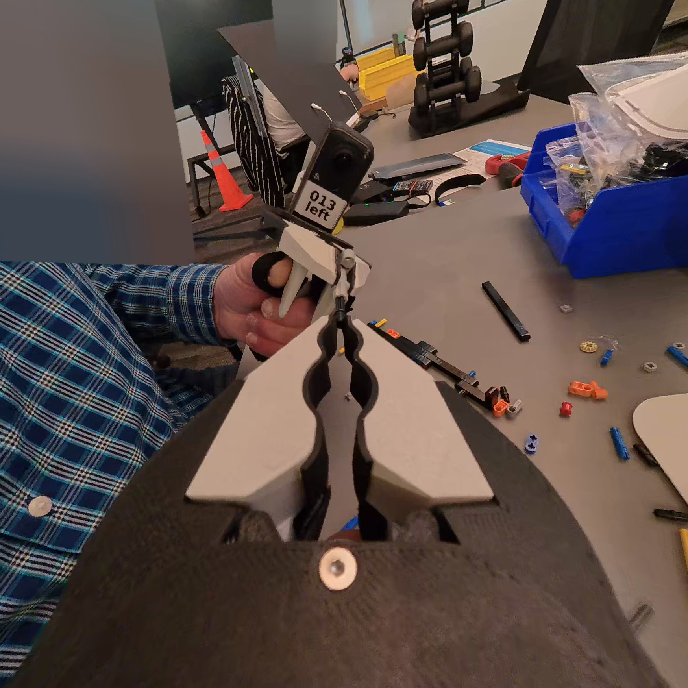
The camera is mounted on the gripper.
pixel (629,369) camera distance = 0.267 meters
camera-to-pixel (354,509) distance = 0.244 meters
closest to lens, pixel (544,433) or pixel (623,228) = pixel (544,433)
